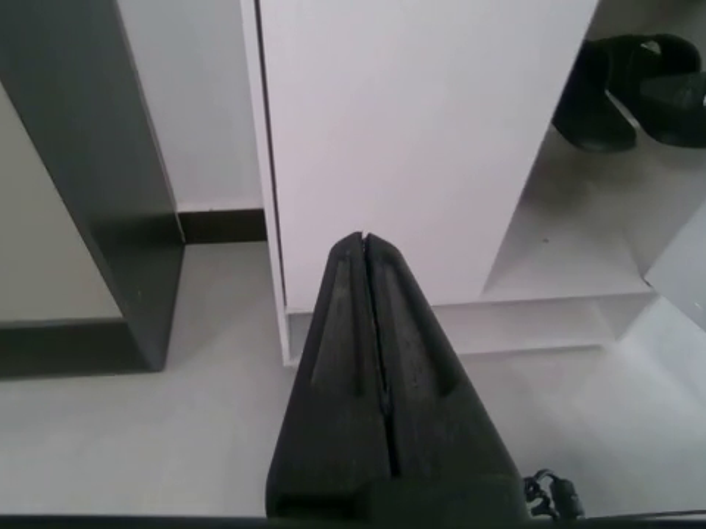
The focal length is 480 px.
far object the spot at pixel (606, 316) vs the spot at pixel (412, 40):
the spot at pixel (606, 316)
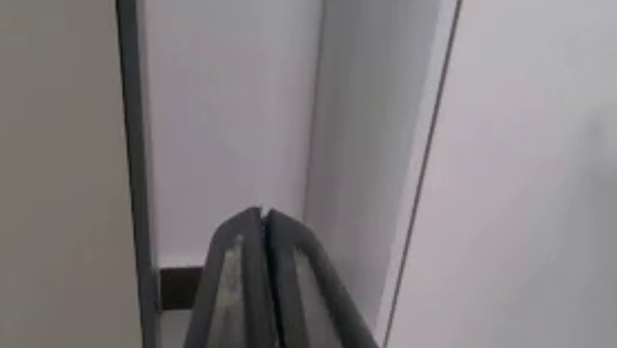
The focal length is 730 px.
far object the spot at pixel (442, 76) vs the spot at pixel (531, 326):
the spot at pixel (531, 326)
